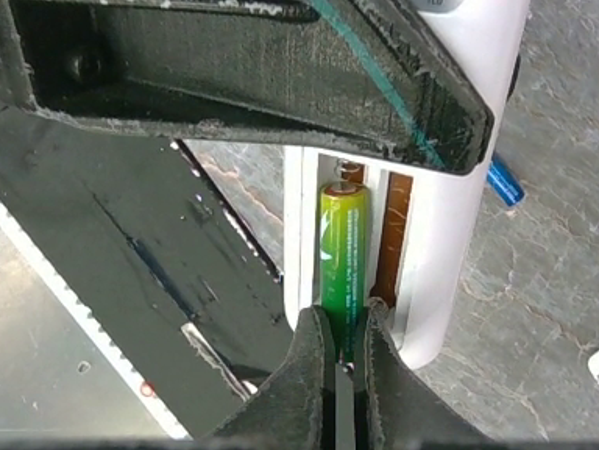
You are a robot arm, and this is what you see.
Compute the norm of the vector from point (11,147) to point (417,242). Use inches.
It comes to 12.3 in.

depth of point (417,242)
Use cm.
The depth is 12.8 cm.

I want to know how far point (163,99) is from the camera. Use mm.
About 119 mm.

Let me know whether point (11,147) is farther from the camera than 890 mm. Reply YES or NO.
NO

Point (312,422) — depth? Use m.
It's roughly 0.083 m from the lens.

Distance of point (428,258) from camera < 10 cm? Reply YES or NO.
NO

